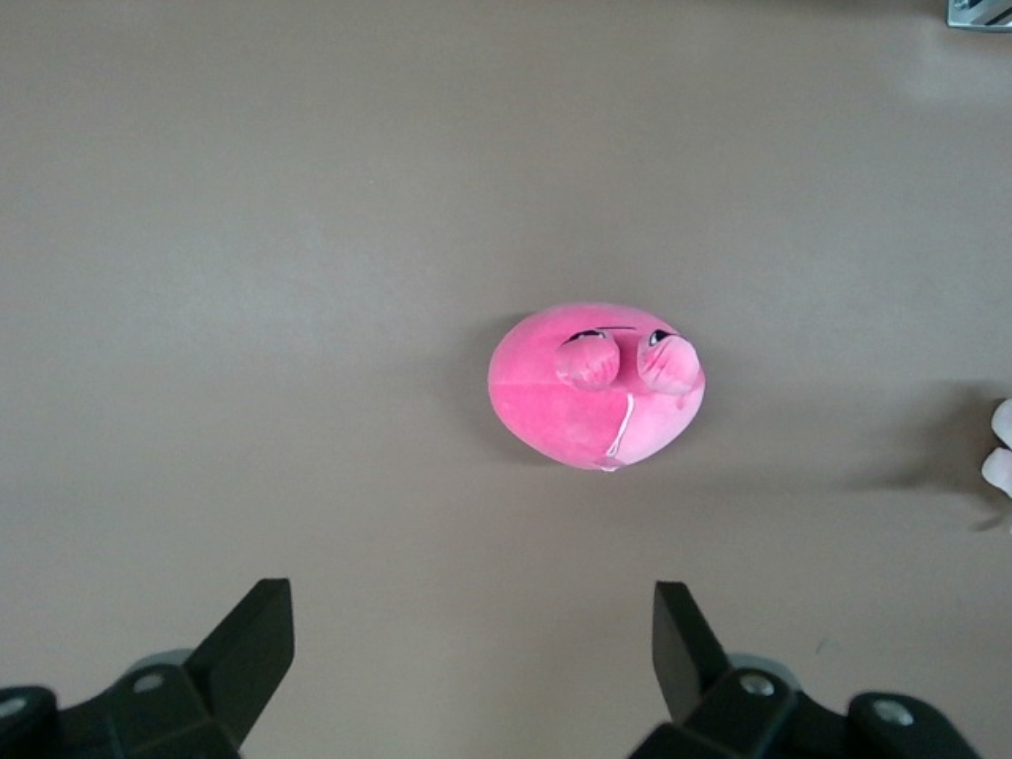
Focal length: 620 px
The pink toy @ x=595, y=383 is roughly 18.4 centimetres across.
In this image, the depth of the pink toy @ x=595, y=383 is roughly 44.4 centimetres.
